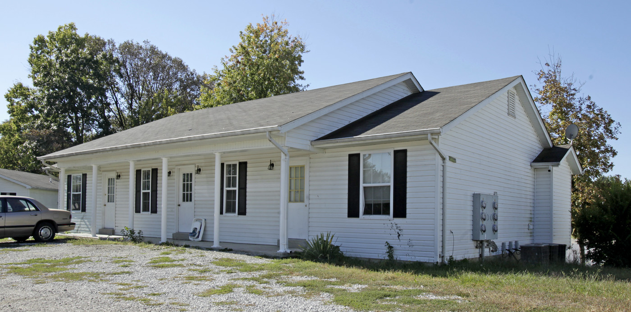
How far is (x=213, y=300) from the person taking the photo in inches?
274

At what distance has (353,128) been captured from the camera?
41.1 feet

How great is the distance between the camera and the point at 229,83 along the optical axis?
34250mm

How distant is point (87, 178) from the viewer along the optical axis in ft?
65.5

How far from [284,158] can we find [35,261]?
563 cm

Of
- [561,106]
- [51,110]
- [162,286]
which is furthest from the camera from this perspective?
[51,110]

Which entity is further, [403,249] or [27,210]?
[27,210]

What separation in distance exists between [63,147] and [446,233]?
35.2 metres

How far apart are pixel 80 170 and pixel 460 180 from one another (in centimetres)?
1513

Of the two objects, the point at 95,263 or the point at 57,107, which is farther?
the point at 57,107

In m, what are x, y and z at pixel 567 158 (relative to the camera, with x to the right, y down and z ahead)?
(8.07, 0.07, 16.45)

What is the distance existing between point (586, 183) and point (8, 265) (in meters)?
21.6

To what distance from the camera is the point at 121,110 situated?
44.6 metres

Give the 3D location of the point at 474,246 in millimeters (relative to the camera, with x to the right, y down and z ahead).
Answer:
(3767, 2153, 12133)

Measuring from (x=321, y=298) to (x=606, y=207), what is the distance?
403 inches

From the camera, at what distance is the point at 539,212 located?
50.5ft

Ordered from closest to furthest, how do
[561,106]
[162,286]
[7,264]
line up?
1. [162,286]
2. [7,264]
3. [561,106]

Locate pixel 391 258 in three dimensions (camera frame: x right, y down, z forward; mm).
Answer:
(1622, 2186, 10961)

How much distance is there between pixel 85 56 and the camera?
39.4 m

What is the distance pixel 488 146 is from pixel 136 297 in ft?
31.0

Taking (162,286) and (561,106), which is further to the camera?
(561,106)

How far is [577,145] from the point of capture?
72.6ft

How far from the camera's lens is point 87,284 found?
8094 mm
